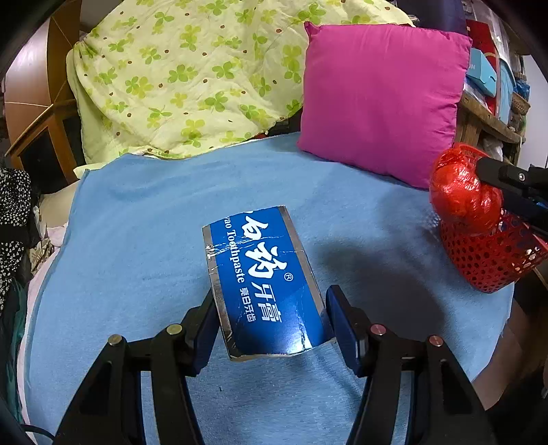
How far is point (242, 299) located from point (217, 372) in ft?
0.39

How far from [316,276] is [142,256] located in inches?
10.30

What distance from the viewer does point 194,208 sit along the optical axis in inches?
14.43

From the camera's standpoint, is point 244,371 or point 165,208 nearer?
point 244,371

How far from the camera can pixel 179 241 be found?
302 mm

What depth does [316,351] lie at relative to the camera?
0.556 ft

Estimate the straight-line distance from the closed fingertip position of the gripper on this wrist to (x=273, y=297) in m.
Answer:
0.03

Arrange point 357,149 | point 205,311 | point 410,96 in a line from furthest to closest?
point 357,149 → point 410,96 → point 205,311

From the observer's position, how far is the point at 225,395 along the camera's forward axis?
0.14m

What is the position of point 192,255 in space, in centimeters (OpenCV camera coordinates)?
(-11.1, 2.8, 27.7)

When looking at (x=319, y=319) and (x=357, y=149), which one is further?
(x=357, y=149)

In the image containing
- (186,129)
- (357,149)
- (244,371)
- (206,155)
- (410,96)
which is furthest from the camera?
(186,129)

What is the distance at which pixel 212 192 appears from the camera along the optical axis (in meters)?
0.40

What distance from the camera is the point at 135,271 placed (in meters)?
0.27

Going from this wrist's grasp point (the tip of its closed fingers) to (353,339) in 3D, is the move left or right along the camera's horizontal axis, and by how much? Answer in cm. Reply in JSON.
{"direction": "right", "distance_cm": 3.2}

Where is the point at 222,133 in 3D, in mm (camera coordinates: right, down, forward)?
(-198, -395, 728)

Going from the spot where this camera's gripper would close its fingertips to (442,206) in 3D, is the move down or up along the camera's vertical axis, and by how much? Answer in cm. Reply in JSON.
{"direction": "up", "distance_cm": 5.4}

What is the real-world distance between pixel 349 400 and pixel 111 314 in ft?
0.98

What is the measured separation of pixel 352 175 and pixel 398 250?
0.682 feet

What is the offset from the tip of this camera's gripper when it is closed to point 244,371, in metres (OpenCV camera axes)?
(-0.026, 0.088, 0.031)

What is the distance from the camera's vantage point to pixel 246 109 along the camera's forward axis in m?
0.74

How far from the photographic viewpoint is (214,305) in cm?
10.1

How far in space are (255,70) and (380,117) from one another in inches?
25.54

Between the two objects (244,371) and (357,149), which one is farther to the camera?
(357,149)

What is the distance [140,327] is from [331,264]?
243mm

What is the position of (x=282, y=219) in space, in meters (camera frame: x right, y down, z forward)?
(0.006, -0.010, 0.131)
